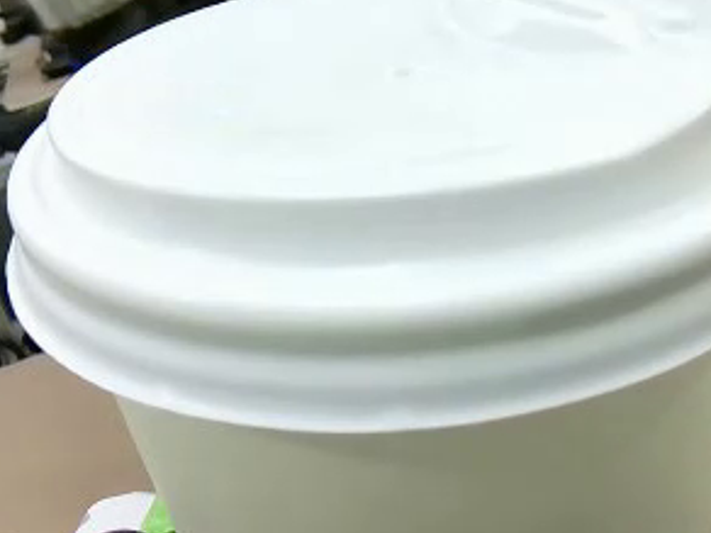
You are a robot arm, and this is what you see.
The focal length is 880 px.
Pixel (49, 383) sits 36.1 in from the camera.
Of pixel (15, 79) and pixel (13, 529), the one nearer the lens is pixel (13, 529).
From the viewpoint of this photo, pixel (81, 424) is 33.3 in away.
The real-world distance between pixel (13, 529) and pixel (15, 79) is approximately 67.8 in.
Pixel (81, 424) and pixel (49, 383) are 3.8 in apart.
